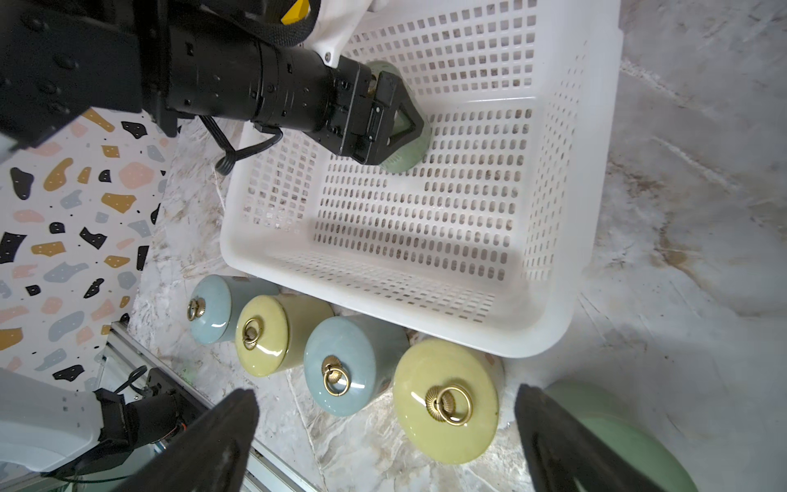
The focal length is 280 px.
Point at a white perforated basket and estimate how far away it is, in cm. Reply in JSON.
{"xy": [452, 248], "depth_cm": 29.9}
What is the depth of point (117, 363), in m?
0.58
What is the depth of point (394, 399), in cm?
21.9
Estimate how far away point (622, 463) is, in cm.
6.2
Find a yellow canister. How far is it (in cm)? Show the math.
Pixel: (446, 378)
Opposite edges: (393, 386), (498, 418)
Size in the image = √((498 − 393)² + (418 − 386)²) = 110 px
True size ≈ 7.7 cm
Distance from the camera = focal length × true size / size in the image = 280 × 7.7 / 110 = 19.6 cm
